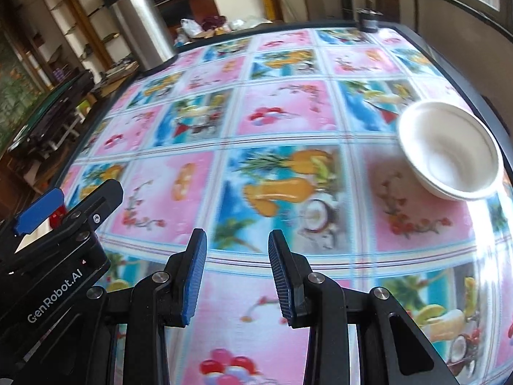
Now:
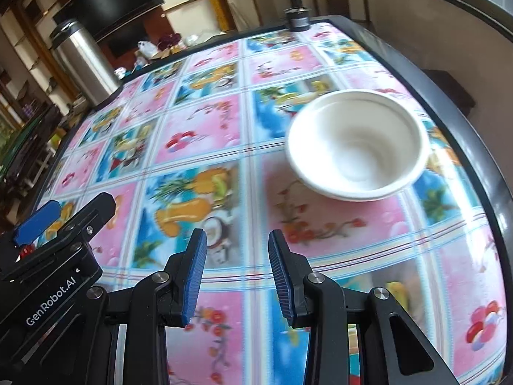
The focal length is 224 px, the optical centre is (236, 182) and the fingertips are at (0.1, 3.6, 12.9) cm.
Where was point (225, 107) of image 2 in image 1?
[312, 91]
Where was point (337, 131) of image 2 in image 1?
[428, 136]
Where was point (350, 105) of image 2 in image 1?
[441, 115]
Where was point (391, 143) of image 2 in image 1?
[469, 155]
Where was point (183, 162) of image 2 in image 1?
[273, 137]
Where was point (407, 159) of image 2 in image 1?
[485, 171]
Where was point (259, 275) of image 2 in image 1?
[366, 263]
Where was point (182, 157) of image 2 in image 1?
[272, 132]
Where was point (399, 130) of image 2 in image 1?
[478, 146]
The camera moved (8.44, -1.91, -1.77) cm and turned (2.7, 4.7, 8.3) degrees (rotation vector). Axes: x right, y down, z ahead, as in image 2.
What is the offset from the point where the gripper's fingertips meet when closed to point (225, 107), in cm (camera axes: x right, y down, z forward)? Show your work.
In image 1: (312, 91)
Lens distortion: too large to triangulate
Estimated depth ≈ 32.7 cm
Right of the camera ≈ -1.6 cm
Down from the camera ≈ -11.4 cm
Offset = (right, down, depth) - fingertips = (-1.6, -11.4, 32.7) - (0.1, 3.6, 12.9) = (-1.7, -15.0, 19.8) cm
Would the fingertips close on that exact spot? no
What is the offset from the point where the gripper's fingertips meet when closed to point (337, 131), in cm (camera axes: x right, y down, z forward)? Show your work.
In image 1: (428, 136)
Lens distortion: too large to triangulate
Estimated depth ≈ 21.7 cm
Right of the camera ≈ 10.7 cm
Down from the camera ≈ -5.4 cm
Offset = (right, down, depth) - fingertips = (10.7, -5.4, 21.7) - (0.1, 3.6, 12.9) = (10.6, -9.0, 8.8) cm
Would the fingertips close on that exact spot? no
